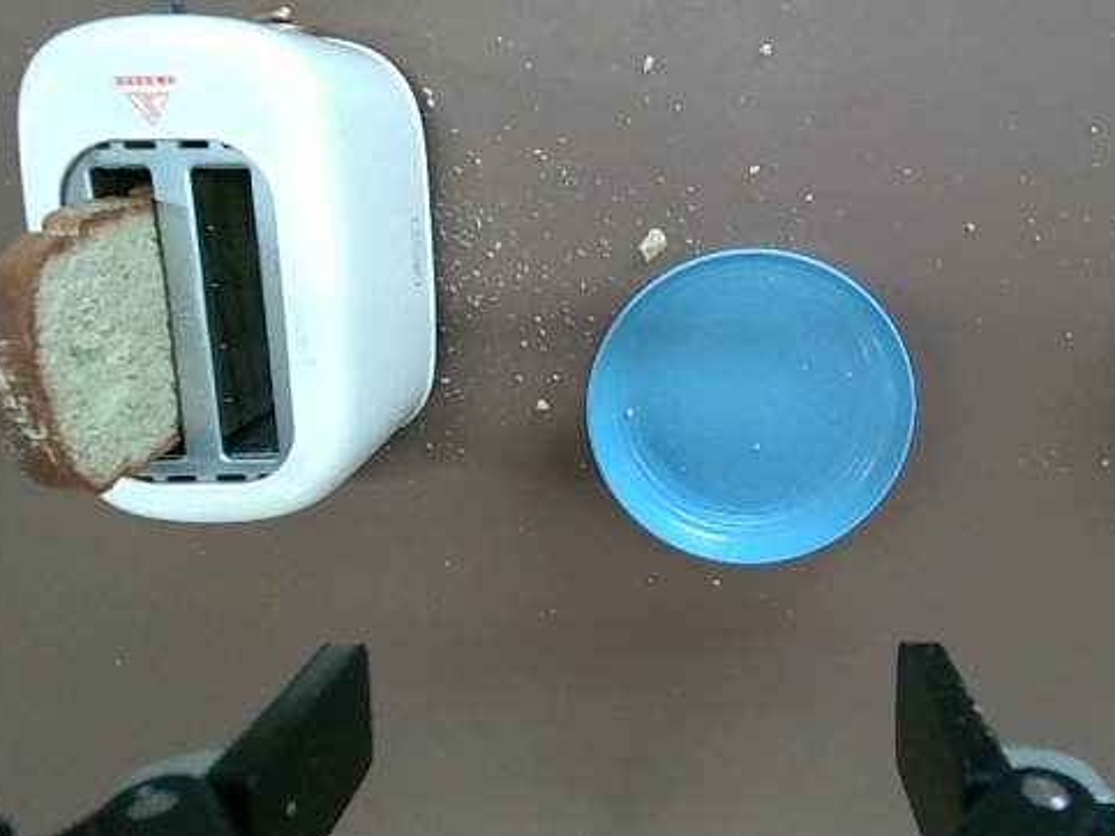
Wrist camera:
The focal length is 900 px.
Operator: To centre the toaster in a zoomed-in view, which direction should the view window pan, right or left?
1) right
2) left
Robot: 2
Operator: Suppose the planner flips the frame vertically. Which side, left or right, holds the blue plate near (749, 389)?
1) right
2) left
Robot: 1
